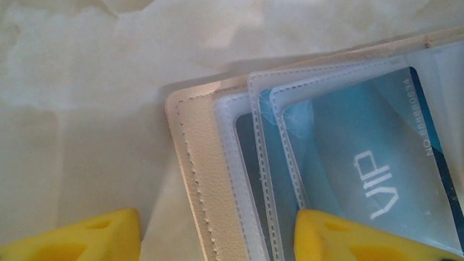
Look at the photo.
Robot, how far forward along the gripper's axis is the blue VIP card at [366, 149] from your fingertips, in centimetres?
about 2.1 cm
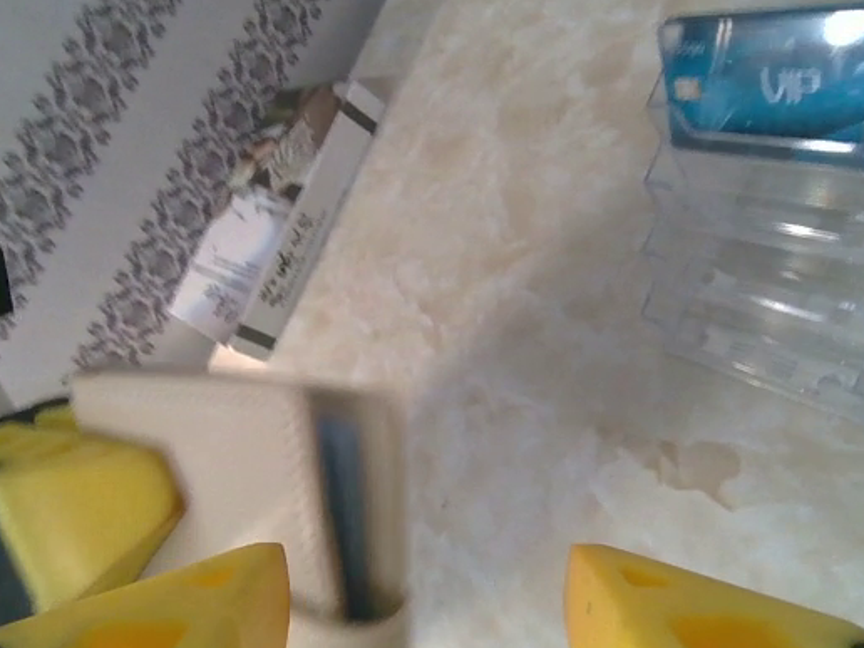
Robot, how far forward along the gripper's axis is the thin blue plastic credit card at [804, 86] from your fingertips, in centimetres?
about 17.8 cm
